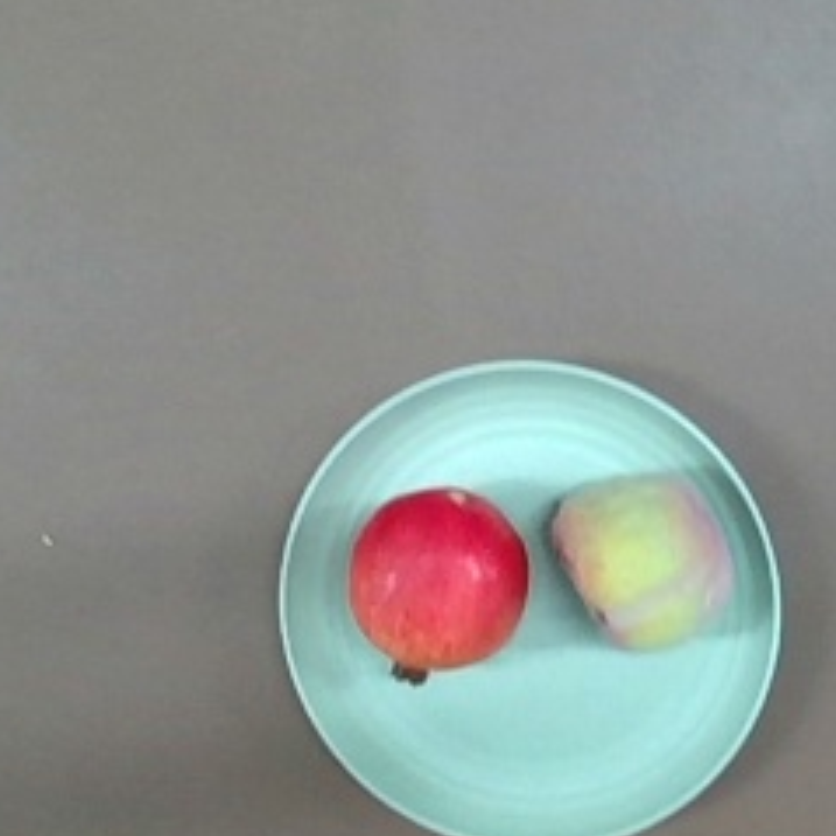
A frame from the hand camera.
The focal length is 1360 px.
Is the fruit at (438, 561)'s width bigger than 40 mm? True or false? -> True
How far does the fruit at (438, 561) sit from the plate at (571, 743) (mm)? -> 129
